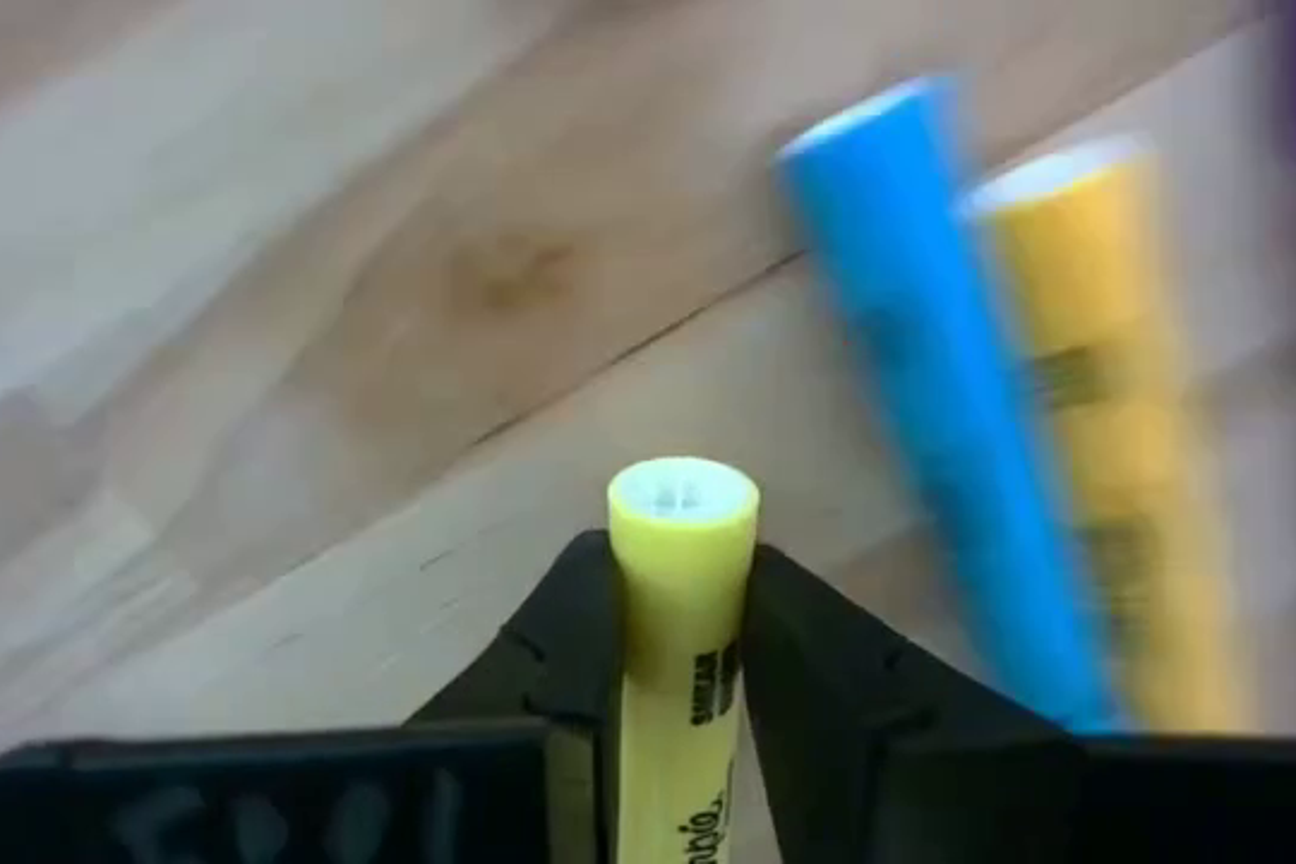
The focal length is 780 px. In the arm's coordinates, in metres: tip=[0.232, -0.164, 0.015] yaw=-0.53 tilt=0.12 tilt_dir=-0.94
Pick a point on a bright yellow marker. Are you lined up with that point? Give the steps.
Bright yellow marker: at (680, 630)
Where the gripper would land: (690, 574)
Gap right in the image ≈ -0.004 m
Gap up in the image ≈ 0.003 m
Image right, in the arm's axes = (cos(yaw), sin(yaw)) = (cos(-0.53), sin(-0.53)) = (0.863, -0.506)
Image up, in the arm's axes = (-sin(yaw), cos(yaw)) = (0.506, 0.863)
Move = gap right · image right + gap up · image up = -0.004 · (0.863, -0.506) + 0.003 · (0.506, 0.863) = (-0.002, 0.005) m
New position = tip + move = (0.232, -0.164) + (-0.002, 0.005) = (0.230, -0.159) m
Length of the move = √((-0.002)² + 0.005²) = 0.005 m
Lined up (within 0.02 m)? 0.005 < 0.02, so yes
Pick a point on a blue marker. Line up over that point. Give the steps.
Blue marker: at (946, 382)
Where the gripper would land: (690, 574)
Gap right in the image ≈ 0.030 m
Gap up in the image ≈ 0.029 m
Image right, in the arm's axes = (cos(yaw), sin(yaw)) = (cos(-0.53), sin(-0.53)) = (0.863, -0.506)
Image up, in the arm's axes = (-sin(yaw), cos(yaw)) = (0.506, 0.863)
Move = gap right · image right + gap up · image up = 0.030 · (0.863, -0.506) + 0.029 · (0.506, 0.863) = (0.041, 0.010) m
New position = tip + move = (0.232, -0.164) + (0.041, 0.010) = (0.273, -0.154) m
Length of the move = √(0.041² + 0.010²) = 0.042 m
Lined up before the move (within 0.02 m)? 0.042 ≥ 0.02, so no
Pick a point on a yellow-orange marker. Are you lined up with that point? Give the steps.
Yellow-orange marker: at (1105, 411)
Where the gripper would land: (690, 574)
Gap right in the image ≈ 0.053 m
Gap up in the image ≈ 0.024 m
Image right, in the arm's axes = (cos(yaw), sin(yaw)) = (cos(-0.53), sin(-0.53)) = (0.863, -0.506)
Image up, in the arm's axes = (-sin(yaw), cos(yaw)) = (0.506, 0.863)
Move = gap right · image right + gap up · image up = 0.053 · (0.863, -0.506) + 0.024 · (0.506, 0.863) = (0.058, -0.006) m
New position = tip + move = (0.232, -0.164) + (0.058, -0.006) = (0.290, -0.170) m
Length of the move = √(0.058² + (-0.006)²) = 0.058 m
Lined up (within 0.02 m)? 0.058 ≥ 0.02, so no
